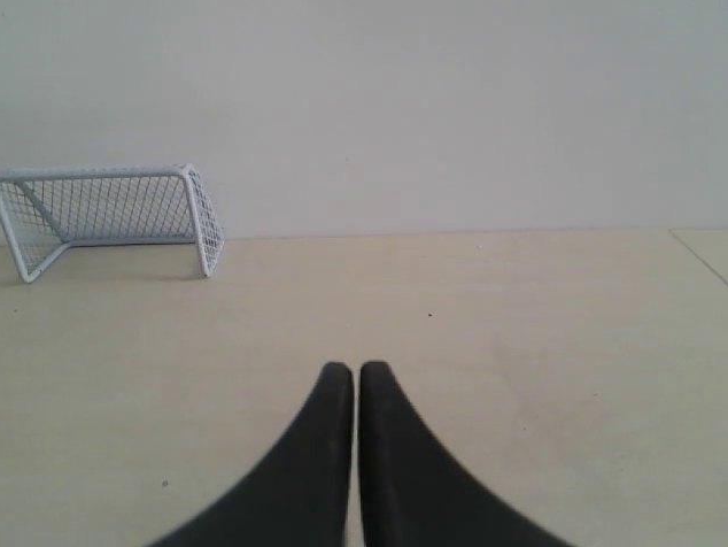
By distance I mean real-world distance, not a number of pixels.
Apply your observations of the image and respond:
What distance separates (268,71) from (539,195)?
1.108 feet

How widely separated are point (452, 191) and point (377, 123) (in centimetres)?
12.1

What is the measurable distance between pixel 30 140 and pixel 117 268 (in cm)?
17.3

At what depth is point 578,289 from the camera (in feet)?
1.89

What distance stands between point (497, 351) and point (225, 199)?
1.201 ft

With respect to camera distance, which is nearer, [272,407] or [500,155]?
[272,407]

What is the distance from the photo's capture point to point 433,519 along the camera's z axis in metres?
0.07

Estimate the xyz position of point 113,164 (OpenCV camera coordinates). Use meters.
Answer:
(-0.289, -0.125, 0.650)

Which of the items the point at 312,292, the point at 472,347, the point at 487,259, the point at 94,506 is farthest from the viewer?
the point at 487,259

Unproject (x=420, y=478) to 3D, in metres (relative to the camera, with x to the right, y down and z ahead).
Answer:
(0.007, 0.027, 0.076)

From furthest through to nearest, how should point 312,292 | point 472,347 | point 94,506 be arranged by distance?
point 312,292, point 472,347, point 94,506

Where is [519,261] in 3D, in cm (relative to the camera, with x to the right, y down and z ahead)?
(17.2, -1.4, 62.8)

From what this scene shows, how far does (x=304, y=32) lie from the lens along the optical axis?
0.57m

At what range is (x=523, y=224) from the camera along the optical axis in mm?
684

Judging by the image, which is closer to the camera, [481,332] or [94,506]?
[94,506]

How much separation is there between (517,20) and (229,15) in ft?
0.95

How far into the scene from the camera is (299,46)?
57.5 centimetres

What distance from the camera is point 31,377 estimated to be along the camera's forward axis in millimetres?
486

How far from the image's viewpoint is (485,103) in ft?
1.99

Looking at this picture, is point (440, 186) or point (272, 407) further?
point (440, 186)

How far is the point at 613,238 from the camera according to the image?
0.67 meters

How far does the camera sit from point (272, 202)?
2.210 feet

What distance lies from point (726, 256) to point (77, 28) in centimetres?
72.6
